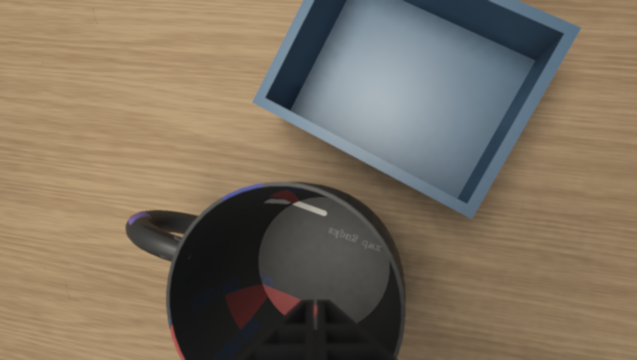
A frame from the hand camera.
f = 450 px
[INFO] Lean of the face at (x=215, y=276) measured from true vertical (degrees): 4°
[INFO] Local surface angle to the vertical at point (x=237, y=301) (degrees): 7°
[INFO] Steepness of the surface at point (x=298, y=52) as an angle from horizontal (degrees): 90°
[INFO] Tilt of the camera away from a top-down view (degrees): 12°
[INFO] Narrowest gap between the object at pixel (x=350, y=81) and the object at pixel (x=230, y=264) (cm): 1.4 cm
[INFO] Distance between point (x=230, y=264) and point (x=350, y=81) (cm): 10.2 cm
